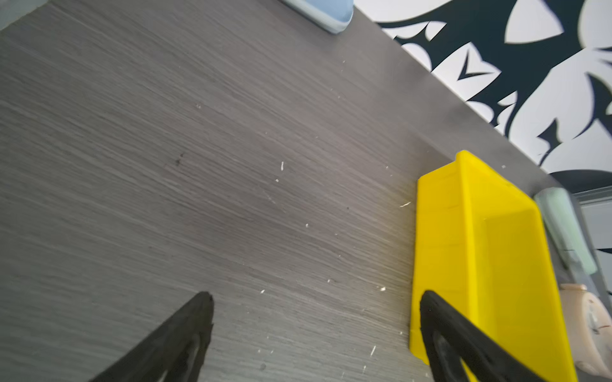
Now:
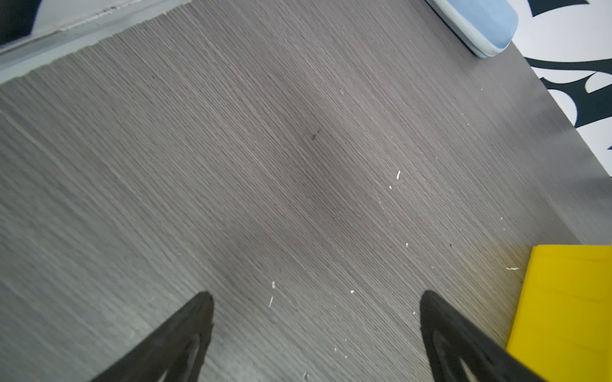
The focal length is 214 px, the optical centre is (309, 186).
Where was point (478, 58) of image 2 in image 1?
[333, 35]
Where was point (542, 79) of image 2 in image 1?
[396, 38]
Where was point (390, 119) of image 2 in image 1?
[260, 117]
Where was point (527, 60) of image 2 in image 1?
[377, 24]
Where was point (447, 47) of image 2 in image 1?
[300, 32]
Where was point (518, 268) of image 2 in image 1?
[410, 202]
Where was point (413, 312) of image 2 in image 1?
[328, 280]
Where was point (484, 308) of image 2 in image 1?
[390, 247]
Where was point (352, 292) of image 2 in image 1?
[262, 292]
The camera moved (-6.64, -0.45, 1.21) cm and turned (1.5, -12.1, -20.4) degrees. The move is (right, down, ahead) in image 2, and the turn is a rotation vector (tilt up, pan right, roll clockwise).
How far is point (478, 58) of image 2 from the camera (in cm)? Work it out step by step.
In image 1: (333, 35)
Lens distortion: small, but non-square pixels can throw off triangulation
Depth ≈ 32.5 cm
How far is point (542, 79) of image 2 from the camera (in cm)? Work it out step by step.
In image 1: (396, 38)
Lens distortion: small, but non-square pixels can throw off triangulation
Depth ≈ 40.0 cm
